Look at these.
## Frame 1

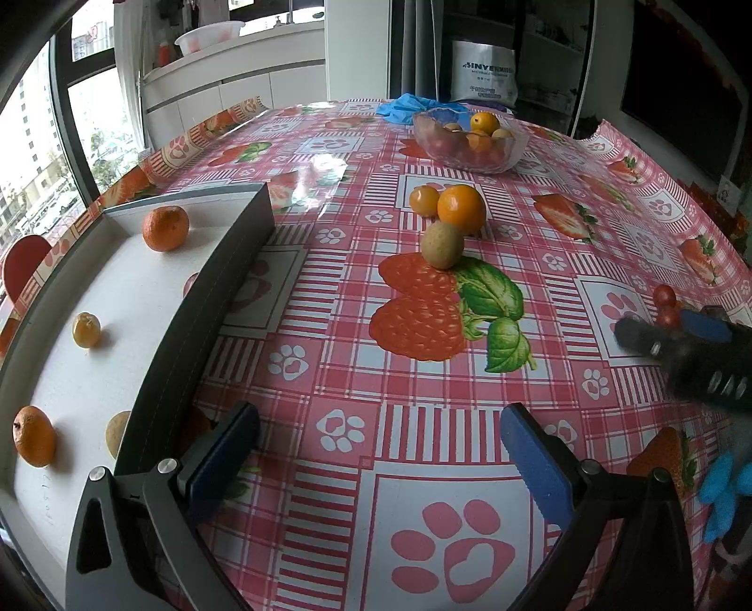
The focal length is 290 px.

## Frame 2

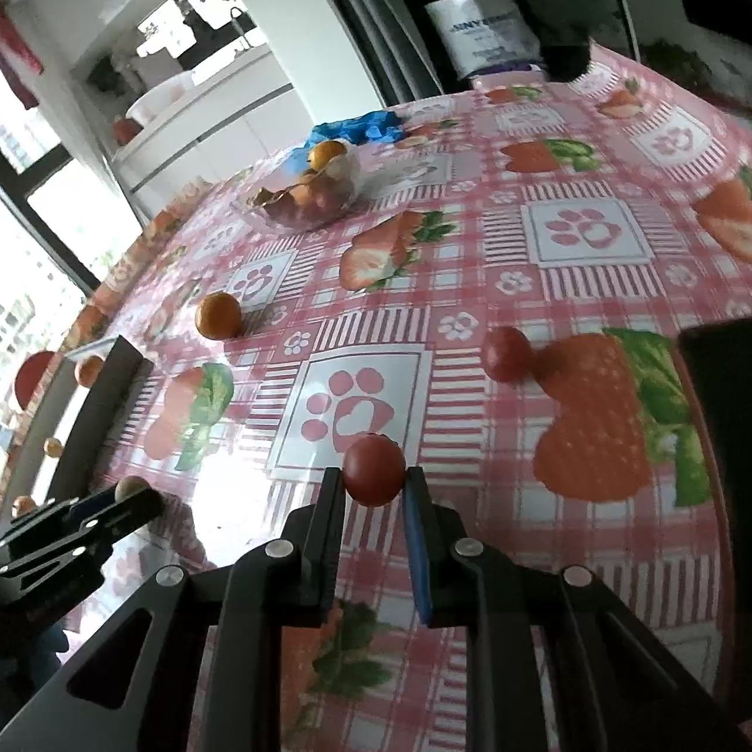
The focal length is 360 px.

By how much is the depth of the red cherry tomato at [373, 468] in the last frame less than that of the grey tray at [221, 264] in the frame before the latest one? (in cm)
2.3

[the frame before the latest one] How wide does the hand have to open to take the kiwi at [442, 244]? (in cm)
2.4

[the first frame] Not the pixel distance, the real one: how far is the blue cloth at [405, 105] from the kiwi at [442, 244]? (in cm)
39.4

